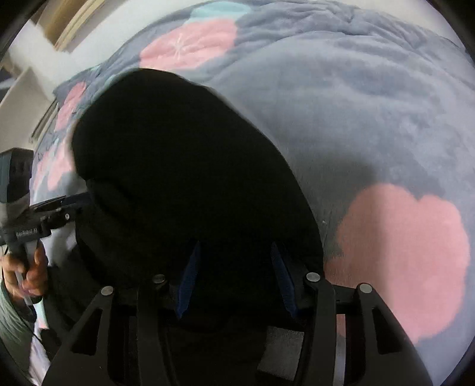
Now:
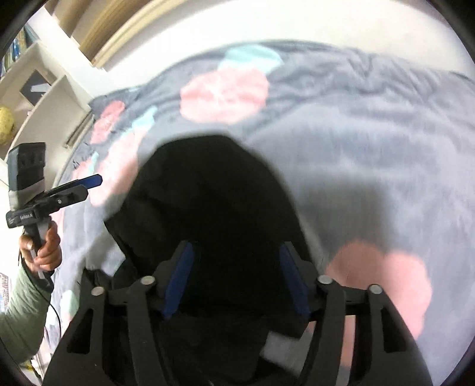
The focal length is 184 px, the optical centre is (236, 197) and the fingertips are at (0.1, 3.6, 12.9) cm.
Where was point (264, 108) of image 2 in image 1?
[232, 48]
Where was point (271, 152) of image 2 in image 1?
[243, 86]
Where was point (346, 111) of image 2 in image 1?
[332, 43]
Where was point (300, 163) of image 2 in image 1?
[283, 89]
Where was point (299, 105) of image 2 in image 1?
[275, 42]
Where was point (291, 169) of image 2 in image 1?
[271, 97]
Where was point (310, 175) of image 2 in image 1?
[301, 101]
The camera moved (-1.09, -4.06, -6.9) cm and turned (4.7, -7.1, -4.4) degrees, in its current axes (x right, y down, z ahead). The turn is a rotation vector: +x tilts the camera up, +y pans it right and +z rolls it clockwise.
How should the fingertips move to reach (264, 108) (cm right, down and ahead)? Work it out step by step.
In image 1: (232, 48)
Lens distortion: too large to triangulate
Estimated depth ≈ 27.2 cm
Right of the camera ≈ 4.7 cm
Down from the camera ≈ -14.5 cm
From the fingertips = (right, down, depth) − fingertips = (4.7, -14.5, 27.2) − (0.1, 3.6, 12.9) = (4.6, -18.1, 14.3) cm
Between the fingers? no
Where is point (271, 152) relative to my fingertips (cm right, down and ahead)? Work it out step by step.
In image 1: (243, 86)
Lens distortion: too large to triangulate
Estimated depth ≈ 23.4 cm
Right of the camera ≈ 4.7 cm
Down from the camera ≈ -5.9 cm
From the fingertips = (right, down, depth) − fingertips = (4.7, -5.9, 23.4) − (0.1, 3.6, 12.9) = (4.6, -9.5, 10.5) cm
Between the fingers? no
